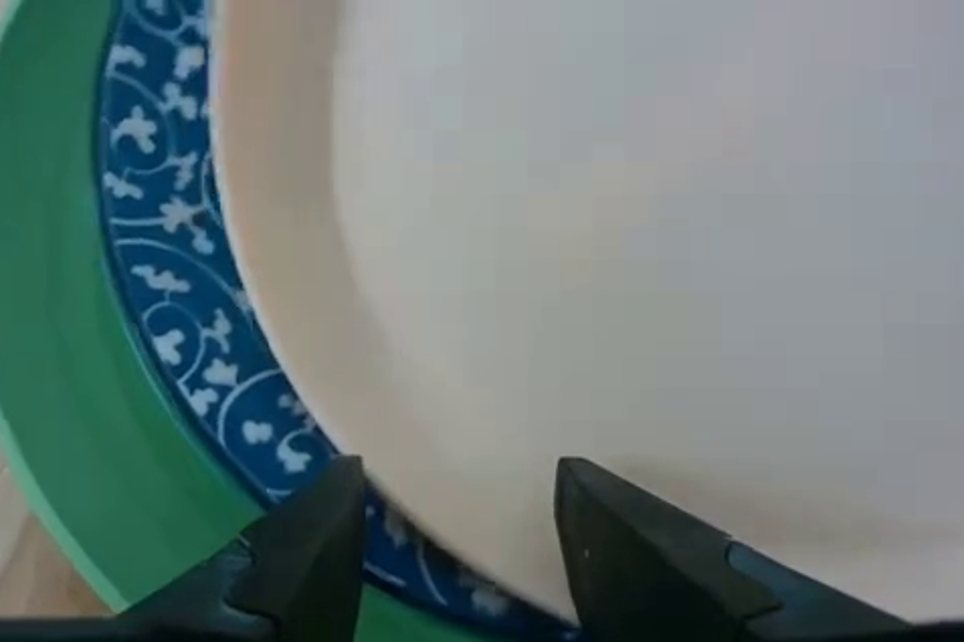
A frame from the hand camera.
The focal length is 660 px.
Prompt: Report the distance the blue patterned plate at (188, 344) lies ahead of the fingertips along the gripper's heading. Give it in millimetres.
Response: About 23mm.

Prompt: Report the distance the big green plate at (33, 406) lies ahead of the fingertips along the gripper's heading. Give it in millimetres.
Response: About 11mm.

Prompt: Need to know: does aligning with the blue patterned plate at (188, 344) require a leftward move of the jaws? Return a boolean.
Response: True

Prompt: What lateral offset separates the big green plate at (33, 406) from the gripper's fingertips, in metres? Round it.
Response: Left 0.08m.

